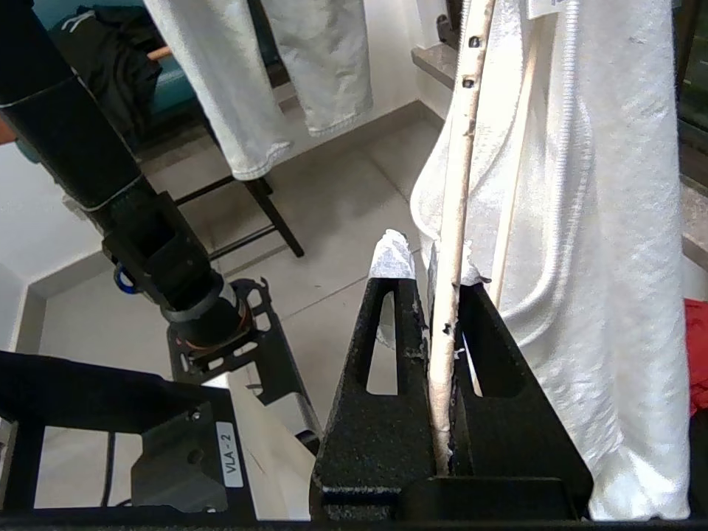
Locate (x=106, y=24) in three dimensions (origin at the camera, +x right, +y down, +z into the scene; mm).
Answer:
(-528, -515, 1045)

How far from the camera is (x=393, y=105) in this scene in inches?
67.67

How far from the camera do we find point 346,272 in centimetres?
134.3

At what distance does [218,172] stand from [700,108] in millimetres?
1361

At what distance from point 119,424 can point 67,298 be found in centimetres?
160.8

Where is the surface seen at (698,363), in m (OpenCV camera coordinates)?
(0.410, 0.117, 0.541)

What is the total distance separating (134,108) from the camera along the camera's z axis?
0.992 meters

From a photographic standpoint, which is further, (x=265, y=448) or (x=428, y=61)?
(x=428, y=61)

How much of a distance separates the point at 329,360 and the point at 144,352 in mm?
570

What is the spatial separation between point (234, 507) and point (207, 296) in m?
0.370

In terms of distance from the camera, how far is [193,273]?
0.555 metres

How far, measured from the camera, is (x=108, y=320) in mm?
1510

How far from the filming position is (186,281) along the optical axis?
553 mm

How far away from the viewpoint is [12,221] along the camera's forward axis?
1.470m

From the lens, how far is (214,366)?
63.9 cm

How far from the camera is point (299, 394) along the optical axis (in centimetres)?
55.4

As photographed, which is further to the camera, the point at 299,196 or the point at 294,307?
the point at 299,196

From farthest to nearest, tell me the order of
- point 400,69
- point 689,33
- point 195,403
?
point 400,69 > point 689,33 > point 195,403

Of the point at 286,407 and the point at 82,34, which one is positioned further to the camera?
the point at 82,34

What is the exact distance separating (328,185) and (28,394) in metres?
1.458

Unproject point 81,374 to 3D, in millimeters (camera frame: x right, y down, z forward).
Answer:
(-138, 55, 249)

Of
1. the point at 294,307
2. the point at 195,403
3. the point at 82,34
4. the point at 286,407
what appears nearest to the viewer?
the point at 195,403

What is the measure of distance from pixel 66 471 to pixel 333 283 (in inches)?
31.74
